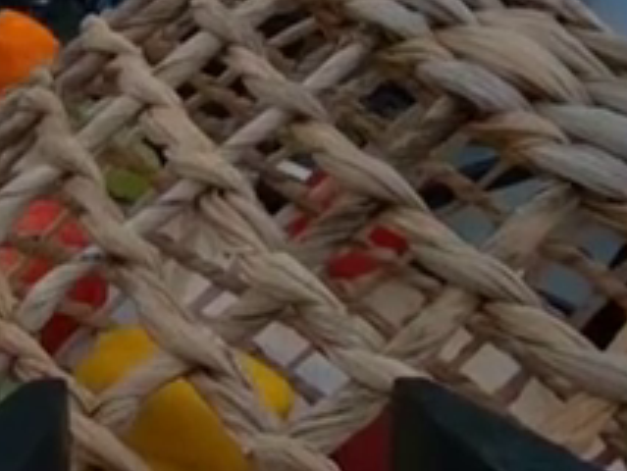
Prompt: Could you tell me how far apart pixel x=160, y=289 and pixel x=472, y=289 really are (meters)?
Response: 0.04 meters

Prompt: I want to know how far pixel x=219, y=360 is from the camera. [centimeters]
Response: 13 centimeters

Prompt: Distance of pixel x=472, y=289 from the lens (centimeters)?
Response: 13 centimeters

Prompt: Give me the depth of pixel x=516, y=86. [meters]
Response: 0.15 meters

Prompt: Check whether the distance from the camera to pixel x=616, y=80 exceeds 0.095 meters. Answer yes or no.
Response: yes

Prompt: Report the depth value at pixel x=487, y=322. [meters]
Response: 0.13 meters

